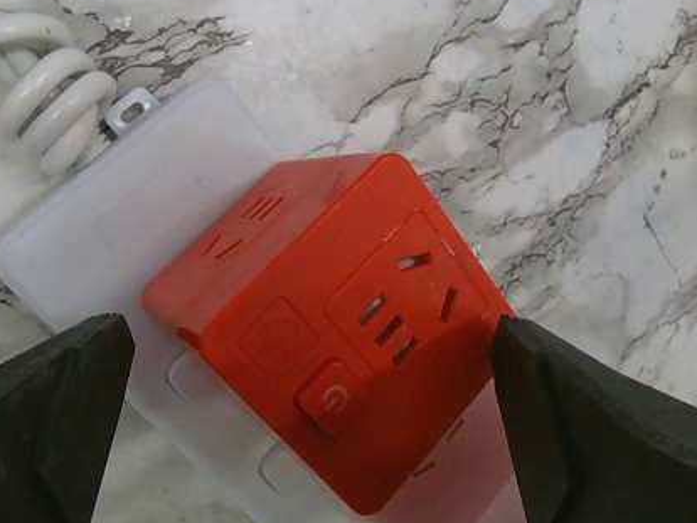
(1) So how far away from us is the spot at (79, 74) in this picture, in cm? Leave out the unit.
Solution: 17.2
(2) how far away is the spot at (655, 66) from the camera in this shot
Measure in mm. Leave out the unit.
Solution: 295
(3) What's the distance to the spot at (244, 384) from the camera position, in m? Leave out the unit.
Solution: 0.129
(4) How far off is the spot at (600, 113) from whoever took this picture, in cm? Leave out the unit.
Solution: 28.3
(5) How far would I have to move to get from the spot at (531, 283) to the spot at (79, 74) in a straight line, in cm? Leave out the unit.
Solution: 18.9
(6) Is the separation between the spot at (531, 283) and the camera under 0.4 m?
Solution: Yes
